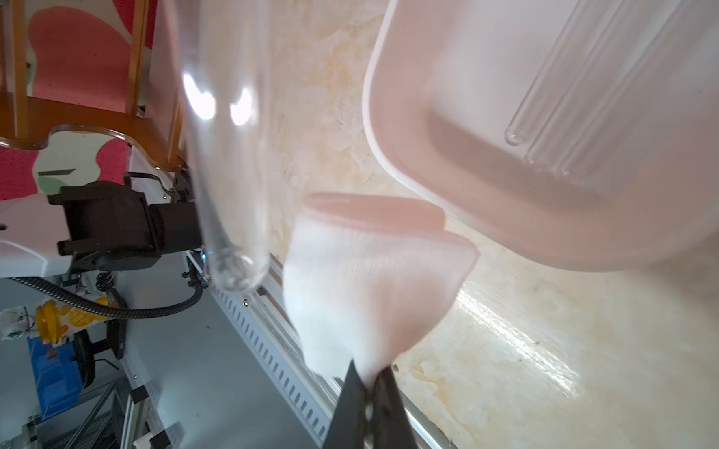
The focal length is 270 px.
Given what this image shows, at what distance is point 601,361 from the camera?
0.534ft

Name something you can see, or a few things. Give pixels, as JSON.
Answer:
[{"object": "white cloth", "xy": [375, 278]}]

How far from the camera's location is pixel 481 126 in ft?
0.605

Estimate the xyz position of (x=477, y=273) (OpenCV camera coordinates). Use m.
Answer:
(0.087, 0.033, 0.198)

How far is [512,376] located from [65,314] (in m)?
0.923

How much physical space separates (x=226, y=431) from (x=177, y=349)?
0.170 meters

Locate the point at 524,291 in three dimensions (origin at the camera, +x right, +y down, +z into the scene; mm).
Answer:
(112, 42, 182)

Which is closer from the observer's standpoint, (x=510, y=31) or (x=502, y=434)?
(x=510, y=31)

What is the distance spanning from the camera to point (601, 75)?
14.7 cm

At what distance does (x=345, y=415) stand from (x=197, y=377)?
1.716 ft

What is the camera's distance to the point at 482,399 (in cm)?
20.5

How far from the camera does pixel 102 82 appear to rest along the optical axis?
476 mm

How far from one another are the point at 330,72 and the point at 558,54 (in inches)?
7.10

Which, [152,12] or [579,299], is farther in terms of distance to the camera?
[152,12]

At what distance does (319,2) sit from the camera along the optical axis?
0.838 ft

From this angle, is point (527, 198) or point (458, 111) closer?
point (527, 198)

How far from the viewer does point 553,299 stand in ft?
0.567

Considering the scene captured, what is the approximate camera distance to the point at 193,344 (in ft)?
1.539
